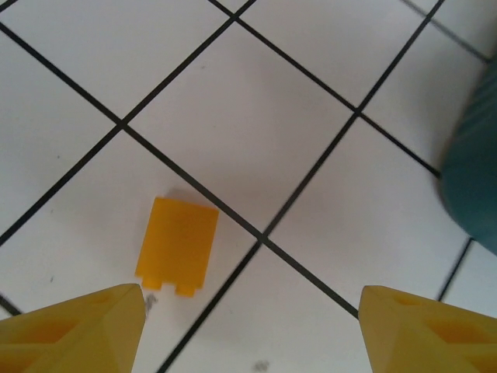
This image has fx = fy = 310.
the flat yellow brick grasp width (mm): 31
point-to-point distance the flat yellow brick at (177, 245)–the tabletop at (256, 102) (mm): 96
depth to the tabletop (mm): 184
